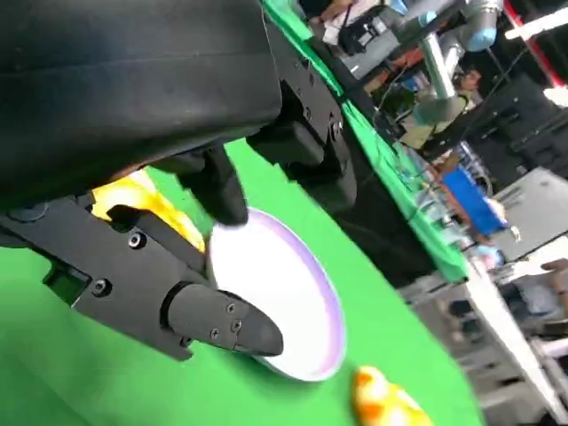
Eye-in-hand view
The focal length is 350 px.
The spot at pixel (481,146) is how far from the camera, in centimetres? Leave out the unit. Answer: 246.0
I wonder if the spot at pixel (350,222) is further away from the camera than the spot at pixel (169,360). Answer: yes
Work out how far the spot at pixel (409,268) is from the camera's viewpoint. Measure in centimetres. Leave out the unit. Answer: 117.0
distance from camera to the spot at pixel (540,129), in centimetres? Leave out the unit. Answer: 226.9
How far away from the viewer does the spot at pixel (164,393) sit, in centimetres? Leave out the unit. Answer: 22.7
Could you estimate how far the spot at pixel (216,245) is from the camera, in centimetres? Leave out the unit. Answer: 33.7
